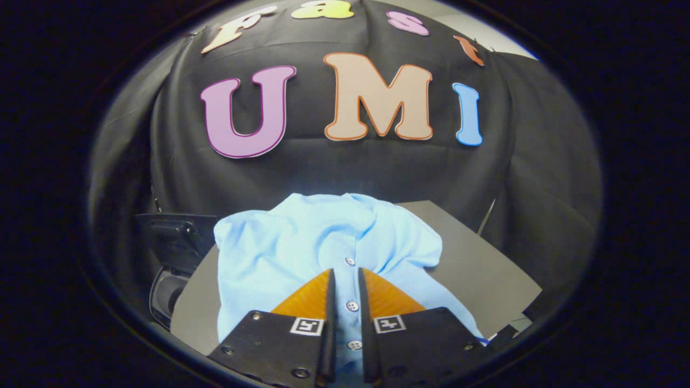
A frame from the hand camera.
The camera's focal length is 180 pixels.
How far is point column 212, row 146 from me, looking through this camera, in inches?
The depth at point column 212, row 146 is 14.8in.
Guess how far point column 277, row 165 is from the lens. Report lengths in inches.
The distance between the lens and point column 277, row 165 is 17.8in.
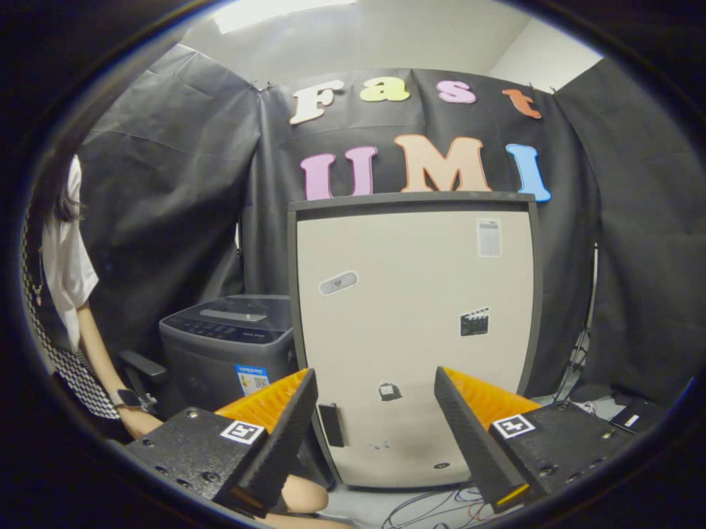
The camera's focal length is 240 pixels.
How far is the grey washer at column 226, row 345 from me, looking through this camera, in inches?
The depth at the grey washer at column 226, row 345 is 13.4in.
Guess how far point column 359, row 235 is from the lens. Report lengths in inches.
The distance between the lens and point column 359, row 235 is 12.0in.
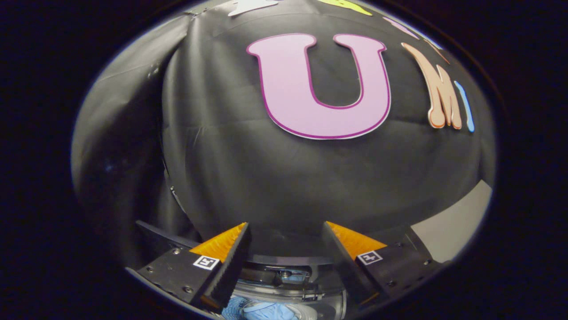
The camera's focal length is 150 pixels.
How far is point column 187, row 161 from me, looking through this camera, in inches?
The depth at point column 187, row 161 is 9.7in.
Guess how far the booth at column 274, row 178 is from the lens. Report lengths in inches.
The distance between the lens and the booth at column 274, row 178 is 11.5in.
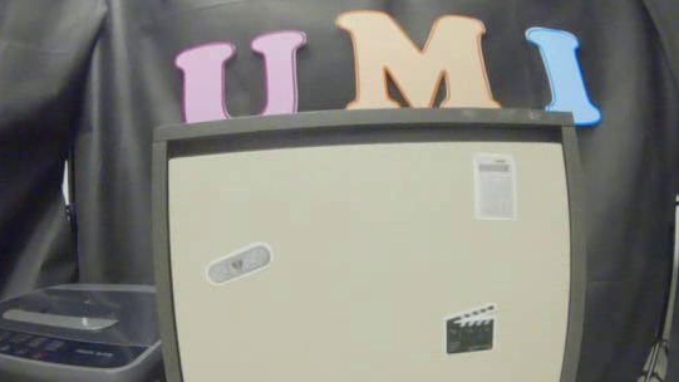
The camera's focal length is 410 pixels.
How far is the tall pale cabinet at column 373, row 344 from me, looking through this camera, in inches?
The depth at the tall pale cabinet at column 373, row 344 is 11.3in.
Guess how far point column 249, row 67 is from the lens. Report lengths in inches.
The distance between the lens and point column 249, row 67 is 33.3in.
